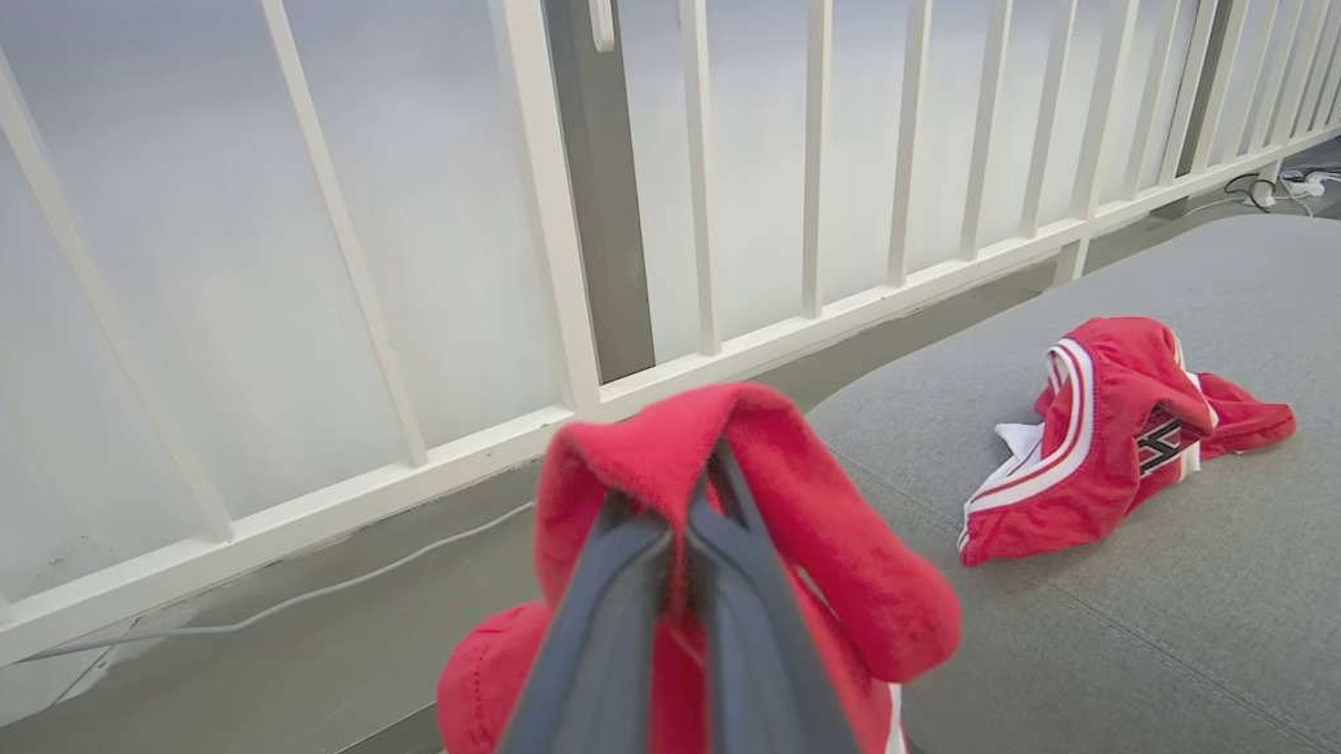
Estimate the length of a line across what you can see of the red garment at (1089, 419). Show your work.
True size ≈ 12.7 cm
Edge pixels: (1051, 348), (1136, 505)
Size in the image = √((1136 - 1051)² + (505 - 348)²) = 179 px
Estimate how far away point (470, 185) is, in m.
0.85
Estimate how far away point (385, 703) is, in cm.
65.5
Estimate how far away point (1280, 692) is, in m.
0.32
